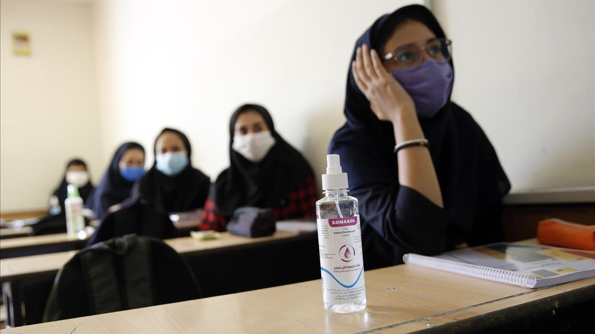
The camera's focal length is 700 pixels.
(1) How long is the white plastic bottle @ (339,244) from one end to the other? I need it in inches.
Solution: At full length, the white plastic bottle @ (339,244) measures close to 8.8 in.
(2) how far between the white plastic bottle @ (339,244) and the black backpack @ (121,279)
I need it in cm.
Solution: The black backpack @ (121,279) lies at a distance from the white plastic bottle @ (339,244) of about 58.7 cm.
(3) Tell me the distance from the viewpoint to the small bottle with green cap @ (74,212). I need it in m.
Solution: Relative to the camera, the small bottle with green cap @ (74,212) sits at a depth of 2.513 m.
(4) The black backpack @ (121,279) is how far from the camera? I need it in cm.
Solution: The distance between the lens and the black backpack @ (121,279) is 138.5 cm.
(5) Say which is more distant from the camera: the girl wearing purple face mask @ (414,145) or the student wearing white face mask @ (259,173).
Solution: In this photo, of the girl wearing purple face mask @ (414,145) and the student wearing white face mask @ (259,173), the more distant one is the student wearing white face mask.
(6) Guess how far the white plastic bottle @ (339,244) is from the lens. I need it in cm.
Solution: From the lens, the white plastic bottle @ (339,244) is about 97.9 cm away.
